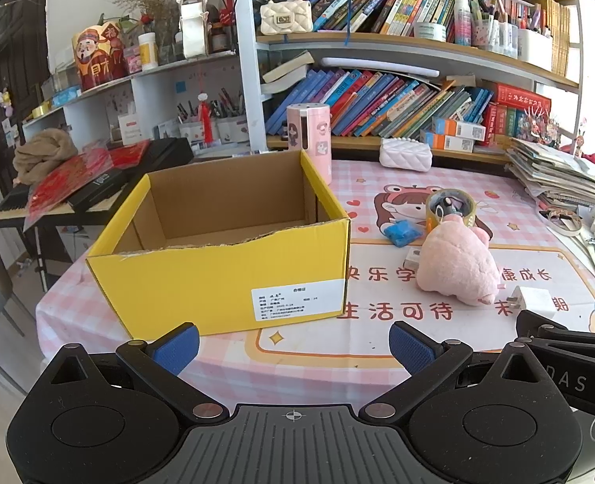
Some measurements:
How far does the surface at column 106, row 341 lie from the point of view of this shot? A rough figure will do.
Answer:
29 cm
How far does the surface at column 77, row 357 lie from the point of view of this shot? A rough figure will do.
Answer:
7 cm
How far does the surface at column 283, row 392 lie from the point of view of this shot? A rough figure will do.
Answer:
25 cm
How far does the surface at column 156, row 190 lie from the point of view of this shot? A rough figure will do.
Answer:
40 cm
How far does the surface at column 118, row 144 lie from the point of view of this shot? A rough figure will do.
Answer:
88 cm
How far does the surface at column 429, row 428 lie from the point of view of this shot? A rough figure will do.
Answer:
5 cm
